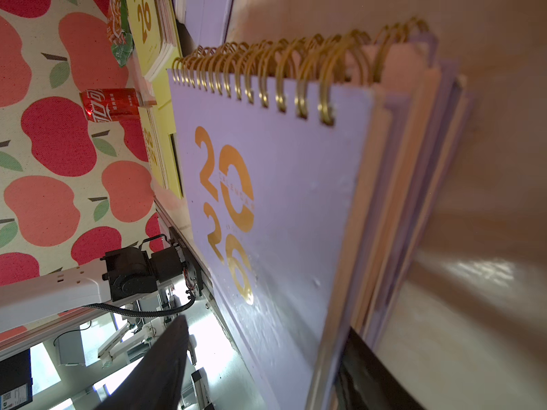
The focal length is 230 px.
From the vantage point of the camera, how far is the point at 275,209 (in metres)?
0.083

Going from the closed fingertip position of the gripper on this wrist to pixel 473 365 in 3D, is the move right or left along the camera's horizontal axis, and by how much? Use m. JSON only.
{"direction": "right", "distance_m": 0.084}

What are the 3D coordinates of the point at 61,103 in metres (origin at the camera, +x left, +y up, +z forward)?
(0.538, 0.241, 0.535)

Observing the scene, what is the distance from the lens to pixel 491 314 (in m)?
0.089

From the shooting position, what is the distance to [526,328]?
8.2 cm

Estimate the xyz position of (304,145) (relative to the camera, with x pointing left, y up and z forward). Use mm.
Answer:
(-8, 15, 64)

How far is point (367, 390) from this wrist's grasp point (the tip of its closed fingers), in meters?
0.042

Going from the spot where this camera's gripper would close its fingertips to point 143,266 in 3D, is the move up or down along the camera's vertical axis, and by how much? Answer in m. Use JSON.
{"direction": "down", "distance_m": 0.061}

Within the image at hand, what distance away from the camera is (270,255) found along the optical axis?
96mm

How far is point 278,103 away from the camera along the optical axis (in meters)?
0.066

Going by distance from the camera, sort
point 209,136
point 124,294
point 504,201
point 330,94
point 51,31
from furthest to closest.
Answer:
point 51,31, point 124,294, point 209,136, point 504,201, point 330,94

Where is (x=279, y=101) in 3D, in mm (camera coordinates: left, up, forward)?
(-2, 28, 66)

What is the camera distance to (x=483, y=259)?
8.6cm

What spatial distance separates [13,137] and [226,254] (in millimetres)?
716

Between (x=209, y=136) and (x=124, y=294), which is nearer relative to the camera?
(x=209, y=136)

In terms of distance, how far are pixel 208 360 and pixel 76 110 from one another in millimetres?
693

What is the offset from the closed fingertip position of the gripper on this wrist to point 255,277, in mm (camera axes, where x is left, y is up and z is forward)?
(2, 15, 18)

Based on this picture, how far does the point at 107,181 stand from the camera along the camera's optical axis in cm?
64.7

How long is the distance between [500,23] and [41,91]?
0.793 m

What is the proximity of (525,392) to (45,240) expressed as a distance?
0.879 m

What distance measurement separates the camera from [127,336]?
123.4 cm

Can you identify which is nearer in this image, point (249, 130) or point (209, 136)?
point (249, 130)

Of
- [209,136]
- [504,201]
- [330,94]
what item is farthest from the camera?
[209,136]

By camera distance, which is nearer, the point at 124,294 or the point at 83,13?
the point at 124,294

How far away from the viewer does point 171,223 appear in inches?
22.17

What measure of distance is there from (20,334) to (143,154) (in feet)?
1.948

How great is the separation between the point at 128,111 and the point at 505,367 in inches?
25.19
